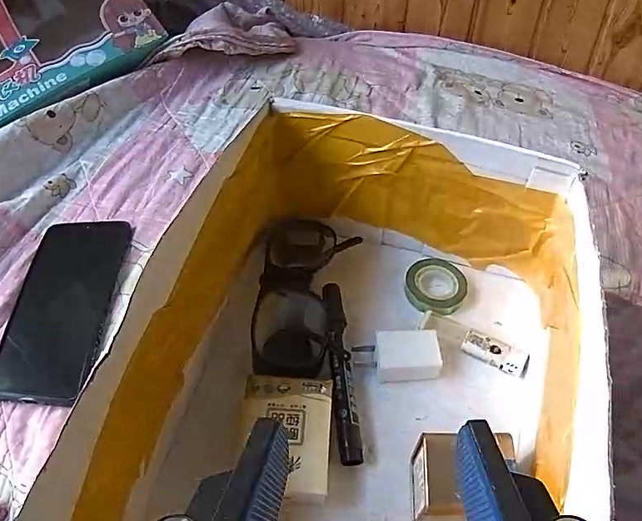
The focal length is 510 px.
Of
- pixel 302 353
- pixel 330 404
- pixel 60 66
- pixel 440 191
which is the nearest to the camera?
pixel 330 404

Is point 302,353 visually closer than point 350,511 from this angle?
No

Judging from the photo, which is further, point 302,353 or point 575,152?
point 575,152

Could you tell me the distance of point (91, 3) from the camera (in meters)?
0.550

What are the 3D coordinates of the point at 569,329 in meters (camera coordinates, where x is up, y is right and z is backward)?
(-0.039, 0.143, -0.269)

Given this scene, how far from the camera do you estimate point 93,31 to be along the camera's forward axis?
541 mm

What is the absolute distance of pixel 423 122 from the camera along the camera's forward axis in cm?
55.0

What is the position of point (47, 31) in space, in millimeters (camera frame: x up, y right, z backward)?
(288, -344, -526)

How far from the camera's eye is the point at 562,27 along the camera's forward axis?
0.611m

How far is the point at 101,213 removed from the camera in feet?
1.466

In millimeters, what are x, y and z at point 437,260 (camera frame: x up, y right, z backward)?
(1, 92, -399)

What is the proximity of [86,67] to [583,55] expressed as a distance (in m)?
0.661

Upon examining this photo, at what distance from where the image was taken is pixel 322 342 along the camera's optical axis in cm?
34.0

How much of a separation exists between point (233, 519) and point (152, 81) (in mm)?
588

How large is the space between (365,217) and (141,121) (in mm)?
311

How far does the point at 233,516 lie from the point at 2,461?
0.988 feet

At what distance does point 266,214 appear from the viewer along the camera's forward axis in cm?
40.2

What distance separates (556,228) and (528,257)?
0.045 metres

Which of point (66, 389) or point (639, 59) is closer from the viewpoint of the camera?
point (66, 389)

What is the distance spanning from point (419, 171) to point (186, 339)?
196mm

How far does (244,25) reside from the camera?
664mm

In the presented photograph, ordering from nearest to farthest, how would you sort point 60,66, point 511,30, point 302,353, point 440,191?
point 302,353, point 440,191, point 60,66, point 511,30

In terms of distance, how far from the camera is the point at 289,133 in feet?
1.190
